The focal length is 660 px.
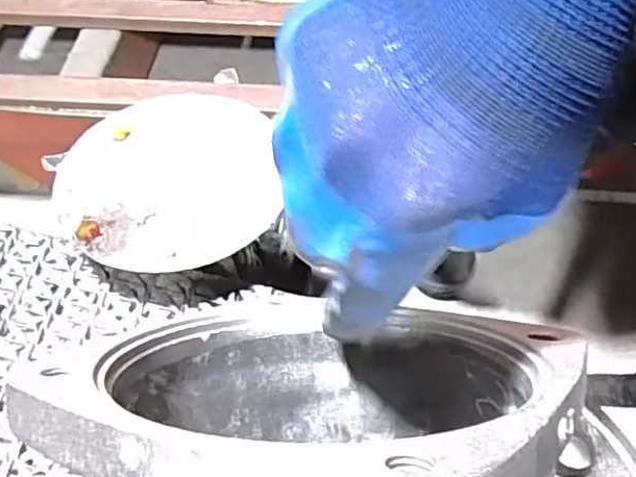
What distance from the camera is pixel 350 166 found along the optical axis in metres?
0.179

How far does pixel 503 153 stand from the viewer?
6.78 inches

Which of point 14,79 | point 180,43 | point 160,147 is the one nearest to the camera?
point 160,147

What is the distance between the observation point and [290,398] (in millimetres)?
283

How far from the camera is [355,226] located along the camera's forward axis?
188 mm

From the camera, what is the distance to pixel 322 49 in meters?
0.188

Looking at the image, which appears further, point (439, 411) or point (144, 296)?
point (144, 296)

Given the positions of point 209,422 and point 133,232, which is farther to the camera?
point 133,232

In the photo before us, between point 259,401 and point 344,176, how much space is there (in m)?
0.134

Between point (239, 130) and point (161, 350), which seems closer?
point (161, 350)

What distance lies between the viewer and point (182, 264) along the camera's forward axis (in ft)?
1.394

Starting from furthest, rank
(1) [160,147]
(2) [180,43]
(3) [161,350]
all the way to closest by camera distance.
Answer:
1. (2) [180,43]
2. (1) [160,147]
3. (3) [161,350]

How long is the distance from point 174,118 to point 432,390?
0.322m

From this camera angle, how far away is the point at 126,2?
78.5 cm

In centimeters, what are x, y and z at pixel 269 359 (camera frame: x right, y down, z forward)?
(-2.1, 5.2, 28.0)

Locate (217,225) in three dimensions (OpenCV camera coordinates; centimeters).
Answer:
(-6.7, -0.9, 43.7)

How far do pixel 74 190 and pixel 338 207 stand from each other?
1.072 ft

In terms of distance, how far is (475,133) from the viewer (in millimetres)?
170

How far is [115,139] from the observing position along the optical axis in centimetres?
49.4

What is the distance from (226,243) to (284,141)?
232 mm

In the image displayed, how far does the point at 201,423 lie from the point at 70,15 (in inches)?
26.51

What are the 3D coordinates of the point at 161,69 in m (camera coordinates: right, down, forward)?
(-0.218, -0.235, 0.912)

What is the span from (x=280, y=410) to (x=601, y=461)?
5.00 inches
